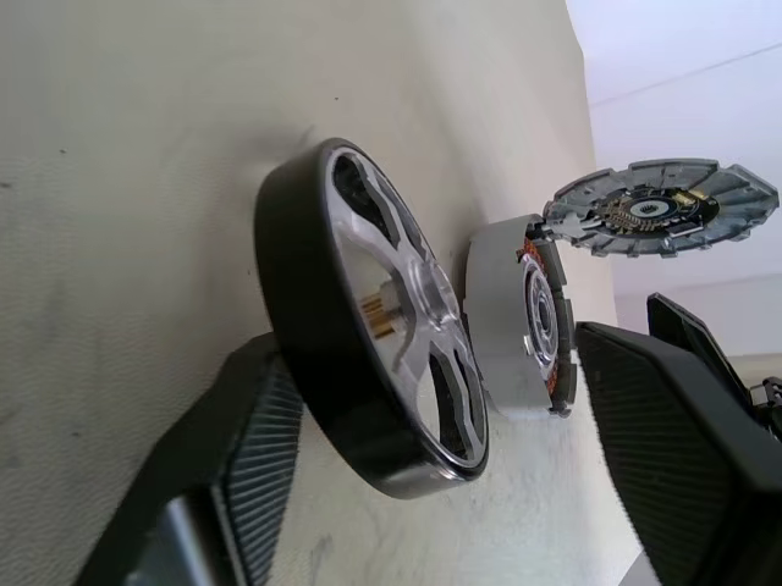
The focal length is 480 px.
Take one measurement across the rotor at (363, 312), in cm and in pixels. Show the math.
Actual size ≈ 6.9 cm
Endpoints: (307, 152), (427, 492)
Size in the image = √((427 - 307)² + (492 - 152)²) = 361 px
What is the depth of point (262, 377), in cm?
7.4
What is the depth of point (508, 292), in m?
0.20
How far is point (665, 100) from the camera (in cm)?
81.2
